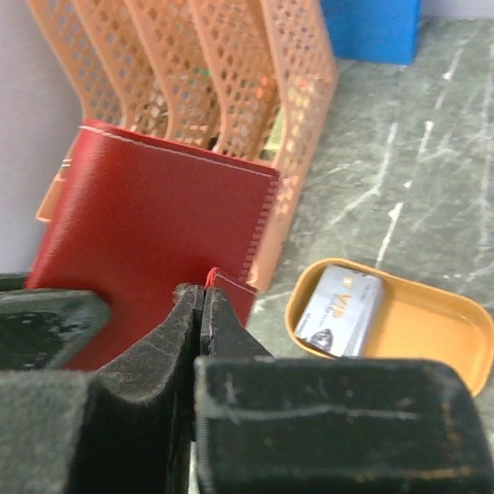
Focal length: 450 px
1. How far does the TCP still need to travel forward to reach the level of the orange tray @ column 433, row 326?
5.6 inches.
2. How far left or right of the fingertips is the orange tray?
8.4 inches to the right.
